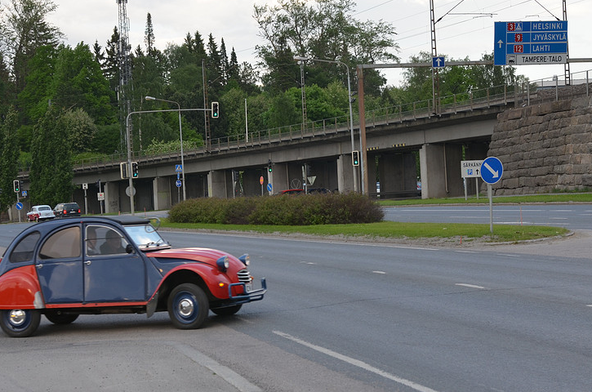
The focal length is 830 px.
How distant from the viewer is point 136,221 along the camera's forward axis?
11.4m

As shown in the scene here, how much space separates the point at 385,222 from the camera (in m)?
34.0

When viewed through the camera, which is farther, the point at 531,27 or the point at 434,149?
the point at 434,149

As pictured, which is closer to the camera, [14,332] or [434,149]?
[14,332]

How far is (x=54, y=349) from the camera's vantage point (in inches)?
394

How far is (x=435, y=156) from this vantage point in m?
66.7

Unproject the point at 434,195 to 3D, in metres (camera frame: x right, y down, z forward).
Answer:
(11.19, -0.03, 67.01)

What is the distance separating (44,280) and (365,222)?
2500 centimetres

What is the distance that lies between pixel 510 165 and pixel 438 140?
30.9ft

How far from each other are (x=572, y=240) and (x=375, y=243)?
6365 millimetres

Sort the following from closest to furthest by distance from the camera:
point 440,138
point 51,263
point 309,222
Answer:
point 51,263
point 309,222
point 440,138

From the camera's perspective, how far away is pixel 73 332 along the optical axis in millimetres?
11411

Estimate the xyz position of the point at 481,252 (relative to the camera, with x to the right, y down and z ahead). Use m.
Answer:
(4.75, 1.46, 21.32)

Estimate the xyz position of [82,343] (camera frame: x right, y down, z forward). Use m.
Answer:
(-2.70, 1.86, 10.39)

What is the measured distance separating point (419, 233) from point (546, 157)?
30102 mm

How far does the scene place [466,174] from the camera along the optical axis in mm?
26305

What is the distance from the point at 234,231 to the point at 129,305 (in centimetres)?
2719

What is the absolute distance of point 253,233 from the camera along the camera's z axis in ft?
119

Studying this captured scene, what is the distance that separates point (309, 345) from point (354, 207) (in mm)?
25883

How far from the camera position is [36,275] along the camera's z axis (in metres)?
10.9

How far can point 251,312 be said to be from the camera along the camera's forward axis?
12667 mm

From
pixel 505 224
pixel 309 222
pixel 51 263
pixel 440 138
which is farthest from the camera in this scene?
pixel 440 138

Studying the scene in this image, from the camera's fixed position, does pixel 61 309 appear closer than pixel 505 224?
Yes
